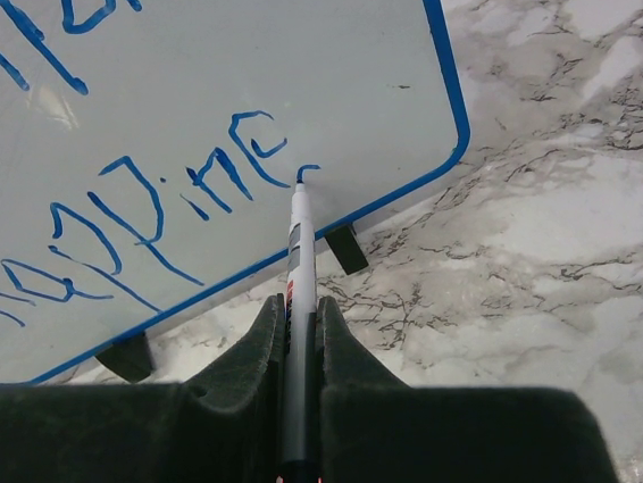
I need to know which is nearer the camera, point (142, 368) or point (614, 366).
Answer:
point (614, 366)
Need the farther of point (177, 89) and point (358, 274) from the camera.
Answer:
point (358, 274)
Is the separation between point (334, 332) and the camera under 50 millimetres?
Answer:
no
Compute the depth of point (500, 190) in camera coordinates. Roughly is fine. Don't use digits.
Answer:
two hundred twenty-nine millimetres
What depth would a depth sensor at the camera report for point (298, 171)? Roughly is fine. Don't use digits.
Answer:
one hundred eighty-five millimetres
